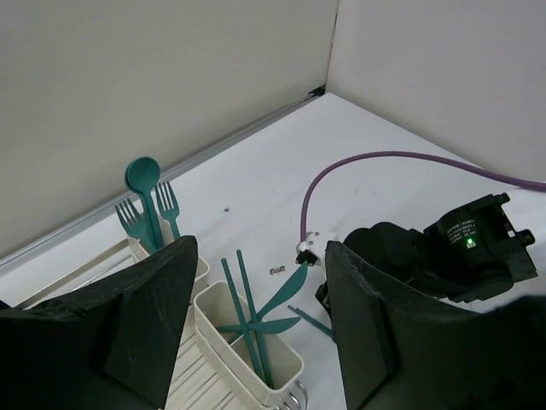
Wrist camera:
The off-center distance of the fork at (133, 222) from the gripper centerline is 150 millimetres to the left.
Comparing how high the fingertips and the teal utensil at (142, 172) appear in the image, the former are lower.
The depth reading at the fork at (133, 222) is 370 millimetres.
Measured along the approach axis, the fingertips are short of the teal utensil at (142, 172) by 210 millimetres.
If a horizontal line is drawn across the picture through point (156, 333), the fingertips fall above it.
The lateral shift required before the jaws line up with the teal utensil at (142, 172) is 155 millimetres to the left.
